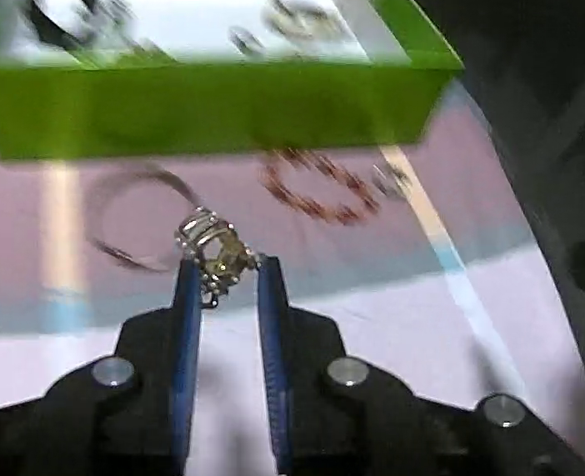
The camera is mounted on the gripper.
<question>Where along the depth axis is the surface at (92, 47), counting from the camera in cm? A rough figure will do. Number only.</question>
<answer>33</answer>
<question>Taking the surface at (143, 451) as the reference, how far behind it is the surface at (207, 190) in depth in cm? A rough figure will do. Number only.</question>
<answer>22</answer>
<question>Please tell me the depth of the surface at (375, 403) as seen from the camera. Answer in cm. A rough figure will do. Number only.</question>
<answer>7</answer>
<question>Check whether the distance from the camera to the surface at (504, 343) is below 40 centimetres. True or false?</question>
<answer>true</answer>
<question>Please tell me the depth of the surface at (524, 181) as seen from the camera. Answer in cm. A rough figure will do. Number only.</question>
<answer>91</answer>
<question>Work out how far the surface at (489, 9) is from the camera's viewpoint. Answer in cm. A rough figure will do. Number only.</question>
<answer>95</answer>
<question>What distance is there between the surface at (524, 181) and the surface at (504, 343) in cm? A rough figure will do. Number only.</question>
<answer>74</answer>
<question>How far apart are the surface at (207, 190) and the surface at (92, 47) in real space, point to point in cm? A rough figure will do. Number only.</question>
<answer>15</answer>
